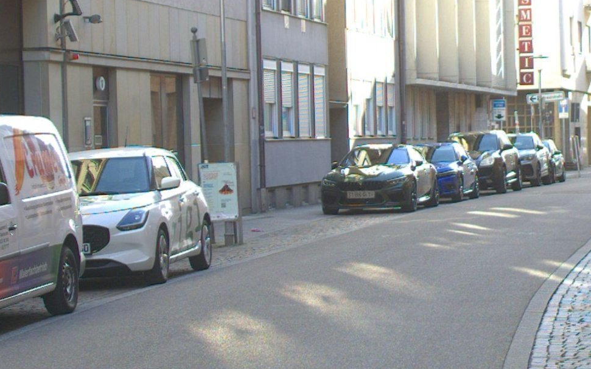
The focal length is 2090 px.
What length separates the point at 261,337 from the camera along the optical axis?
15.6m

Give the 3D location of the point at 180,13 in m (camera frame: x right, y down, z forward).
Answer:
(-2.00, -2.97, 36.27)

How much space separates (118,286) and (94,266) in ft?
10.2

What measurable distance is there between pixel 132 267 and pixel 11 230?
530cm

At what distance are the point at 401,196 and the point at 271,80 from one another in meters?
3.52

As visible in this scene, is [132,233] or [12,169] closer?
[12,169]

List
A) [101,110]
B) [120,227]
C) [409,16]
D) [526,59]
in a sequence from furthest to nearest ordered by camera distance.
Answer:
[526,59] > [409,16] > [101,110] > [120,227]

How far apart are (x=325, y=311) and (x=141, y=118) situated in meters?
16.7

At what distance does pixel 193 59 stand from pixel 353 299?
18397 mm

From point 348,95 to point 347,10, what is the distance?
6.91 ft

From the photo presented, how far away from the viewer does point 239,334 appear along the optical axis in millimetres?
16005

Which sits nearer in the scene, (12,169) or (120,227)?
(12,169)

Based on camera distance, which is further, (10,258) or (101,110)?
(101,110)

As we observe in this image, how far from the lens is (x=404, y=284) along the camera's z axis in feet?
67.7

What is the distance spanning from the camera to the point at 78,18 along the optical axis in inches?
1230

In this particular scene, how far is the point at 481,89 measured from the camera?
7087 centimetres

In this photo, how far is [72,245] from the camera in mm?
18345

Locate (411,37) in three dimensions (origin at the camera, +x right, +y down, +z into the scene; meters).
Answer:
(3.21, -4.04, 57.70)

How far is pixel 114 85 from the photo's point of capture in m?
33.1

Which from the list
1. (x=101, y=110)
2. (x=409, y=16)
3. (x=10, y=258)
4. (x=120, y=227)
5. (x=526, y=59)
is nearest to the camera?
(x=10, y=258)

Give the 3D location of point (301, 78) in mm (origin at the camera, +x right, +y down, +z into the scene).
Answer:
(130, -2272, 44969)

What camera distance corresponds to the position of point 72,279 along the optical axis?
18.3 meters

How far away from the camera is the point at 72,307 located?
18534mm
